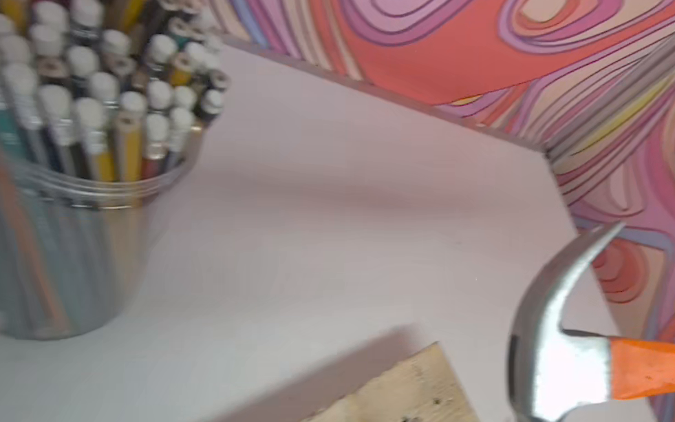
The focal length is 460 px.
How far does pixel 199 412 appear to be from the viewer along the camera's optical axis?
31.1 centimetres

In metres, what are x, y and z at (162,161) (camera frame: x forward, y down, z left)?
(0.197, -0.016, 0.061)

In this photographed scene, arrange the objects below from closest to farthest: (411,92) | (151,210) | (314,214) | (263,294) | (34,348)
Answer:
(151,210)
(34,348)
(263,294)
(314,214)
(411,92)

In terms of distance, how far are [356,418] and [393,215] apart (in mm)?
227

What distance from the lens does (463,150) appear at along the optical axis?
2.068 ft

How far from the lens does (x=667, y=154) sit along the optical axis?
64.4 cm

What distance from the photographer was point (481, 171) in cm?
62.8

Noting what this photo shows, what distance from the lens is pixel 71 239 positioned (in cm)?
22.9

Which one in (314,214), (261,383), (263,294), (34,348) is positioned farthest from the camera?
(314,214)

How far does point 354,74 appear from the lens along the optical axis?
609mm

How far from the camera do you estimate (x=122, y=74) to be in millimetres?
174

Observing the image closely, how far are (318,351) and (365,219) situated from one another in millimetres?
145

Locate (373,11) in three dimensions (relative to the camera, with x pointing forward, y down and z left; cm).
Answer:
(54.2, -20.6, -4.7)

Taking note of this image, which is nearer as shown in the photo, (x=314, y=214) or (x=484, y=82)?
(x=314, y=214)

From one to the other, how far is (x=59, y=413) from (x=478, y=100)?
596 millimetres

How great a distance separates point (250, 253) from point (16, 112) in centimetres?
22.5

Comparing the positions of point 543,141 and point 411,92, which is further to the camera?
point 543,141

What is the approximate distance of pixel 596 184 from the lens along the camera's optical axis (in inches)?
29.30

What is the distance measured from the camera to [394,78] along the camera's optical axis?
0.62m

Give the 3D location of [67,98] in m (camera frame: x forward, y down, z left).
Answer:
(0.168, -0.030, 0.077)

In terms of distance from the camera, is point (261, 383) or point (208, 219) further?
point (208, 219)

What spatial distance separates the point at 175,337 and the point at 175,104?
0.19 m

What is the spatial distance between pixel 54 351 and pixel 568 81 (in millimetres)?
696
